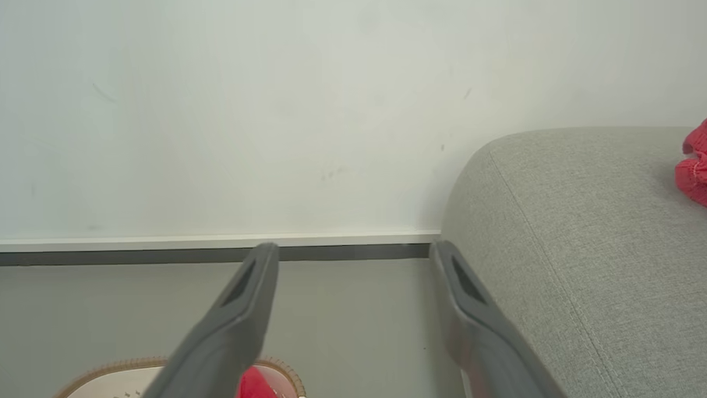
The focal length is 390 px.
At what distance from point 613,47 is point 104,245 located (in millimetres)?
942

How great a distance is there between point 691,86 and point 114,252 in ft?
3.476

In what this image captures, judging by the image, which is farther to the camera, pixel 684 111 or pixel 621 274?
pixel 684 111

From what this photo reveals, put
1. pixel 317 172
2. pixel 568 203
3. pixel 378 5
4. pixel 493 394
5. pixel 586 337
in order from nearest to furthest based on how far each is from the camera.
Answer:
pixel 493 394
pixel 586 337
pixel 568 203
pixel 378 5
pixel 317 172

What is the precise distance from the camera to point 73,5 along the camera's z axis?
52.6cm

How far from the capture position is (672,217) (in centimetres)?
30.4

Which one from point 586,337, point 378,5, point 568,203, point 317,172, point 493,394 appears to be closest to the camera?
point 493,394

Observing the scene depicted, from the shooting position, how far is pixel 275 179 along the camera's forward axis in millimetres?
670

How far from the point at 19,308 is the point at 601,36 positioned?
1.078 m

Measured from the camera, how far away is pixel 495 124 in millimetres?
609

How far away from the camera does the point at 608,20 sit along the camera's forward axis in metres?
0.523

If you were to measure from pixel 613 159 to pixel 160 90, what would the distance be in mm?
613

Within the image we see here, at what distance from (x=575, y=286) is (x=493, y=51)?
0.386 metres

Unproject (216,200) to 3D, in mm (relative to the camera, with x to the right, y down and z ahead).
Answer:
(-248, 3, 695)

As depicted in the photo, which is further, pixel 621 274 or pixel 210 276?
pixel 210 276

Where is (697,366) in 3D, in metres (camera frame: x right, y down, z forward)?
(0.207, 0.101, 0.211)

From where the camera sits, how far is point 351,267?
750 mm

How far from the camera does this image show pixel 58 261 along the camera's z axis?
0.776 metres

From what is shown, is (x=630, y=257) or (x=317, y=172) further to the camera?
(x=317, y=172)

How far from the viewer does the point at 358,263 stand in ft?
2.481

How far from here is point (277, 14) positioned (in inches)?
20.88

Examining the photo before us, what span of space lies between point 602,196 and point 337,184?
16.55 inches

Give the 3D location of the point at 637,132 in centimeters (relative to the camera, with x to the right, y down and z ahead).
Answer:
(34.2, -8.1, 44.3)
